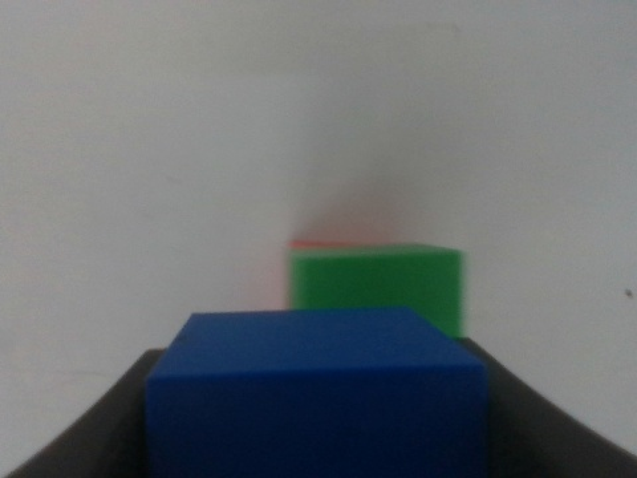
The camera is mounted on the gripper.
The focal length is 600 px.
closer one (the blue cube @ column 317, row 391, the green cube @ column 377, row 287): blue cube
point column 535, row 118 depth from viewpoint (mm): 284
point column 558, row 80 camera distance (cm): 28.5
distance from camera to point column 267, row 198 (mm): 268
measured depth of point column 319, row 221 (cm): 27.2
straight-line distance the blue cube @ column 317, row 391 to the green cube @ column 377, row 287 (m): 0.113
